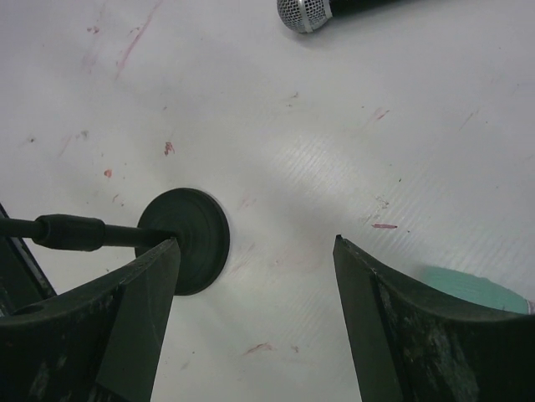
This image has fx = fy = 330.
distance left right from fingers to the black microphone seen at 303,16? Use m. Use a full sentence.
I need to move sideways to line up with the black microphone seen at 303,16, and the move is 0.038 meters to the right.

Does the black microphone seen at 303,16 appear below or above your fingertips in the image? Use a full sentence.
In the image, the black microphone seen at 303,16 is above the fingertips.

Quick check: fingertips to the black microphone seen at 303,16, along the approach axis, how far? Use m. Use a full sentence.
To be level with the black microphone seen at 303,16, the gripper must still advance 0.229 meters.

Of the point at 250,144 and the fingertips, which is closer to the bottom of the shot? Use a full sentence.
The fingertips are nearer the bottom of the shot than the point at 250,144.

